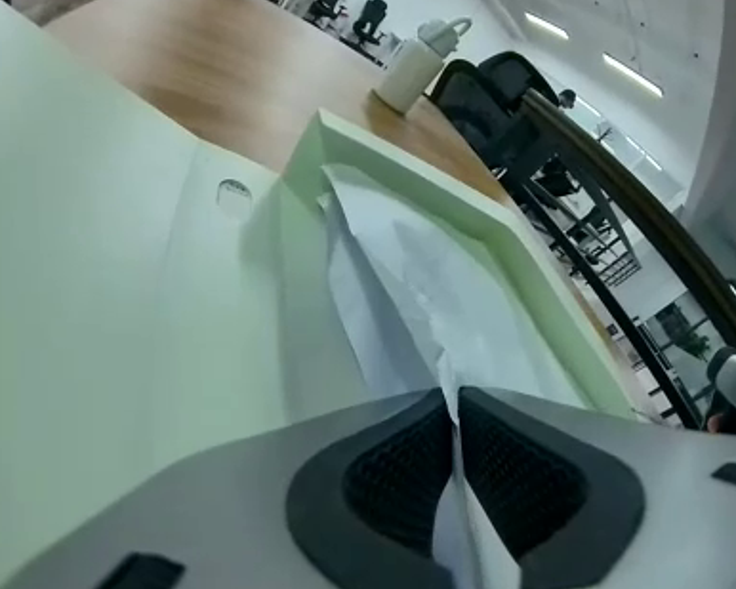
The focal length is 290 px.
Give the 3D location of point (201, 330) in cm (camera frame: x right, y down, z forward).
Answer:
(-6.6, 1.5, 11.3)

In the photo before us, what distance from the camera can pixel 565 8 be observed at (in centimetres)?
258.9

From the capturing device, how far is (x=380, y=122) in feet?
1.261

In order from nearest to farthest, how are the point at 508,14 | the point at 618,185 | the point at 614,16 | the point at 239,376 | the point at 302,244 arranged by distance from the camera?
1. the point at 239,376
2. the point at 302,244
3. the point at 618,185
4. the point at 614,16
5. the point at 508,14

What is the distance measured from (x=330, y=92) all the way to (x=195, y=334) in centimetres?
37.2

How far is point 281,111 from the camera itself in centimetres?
24.7

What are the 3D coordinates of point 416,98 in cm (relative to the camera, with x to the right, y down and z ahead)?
(7.6, -37.1, 46.4)

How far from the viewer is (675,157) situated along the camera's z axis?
101.50 inches

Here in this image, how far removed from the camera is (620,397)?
0.163 meters

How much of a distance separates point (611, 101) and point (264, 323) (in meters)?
6.026

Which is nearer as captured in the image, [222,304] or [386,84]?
[222,304]

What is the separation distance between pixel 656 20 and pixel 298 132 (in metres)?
4.966

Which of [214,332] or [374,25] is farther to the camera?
[374,25]

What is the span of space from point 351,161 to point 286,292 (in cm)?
9.4

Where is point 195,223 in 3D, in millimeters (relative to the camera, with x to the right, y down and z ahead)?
(-84, -31, 134)

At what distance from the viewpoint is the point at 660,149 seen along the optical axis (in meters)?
2.741

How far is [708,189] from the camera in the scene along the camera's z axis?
5.229ft

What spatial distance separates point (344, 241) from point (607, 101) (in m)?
5.967

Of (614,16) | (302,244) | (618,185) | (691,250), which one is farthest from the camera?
(614,16)

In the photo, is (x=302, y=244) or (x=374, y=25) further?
(x=374, y=25)

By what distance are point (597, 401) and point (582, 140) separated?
69.9 cm

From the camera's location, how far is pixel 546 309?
0.209m

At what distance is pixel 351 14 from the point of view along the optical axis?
12.100 feet
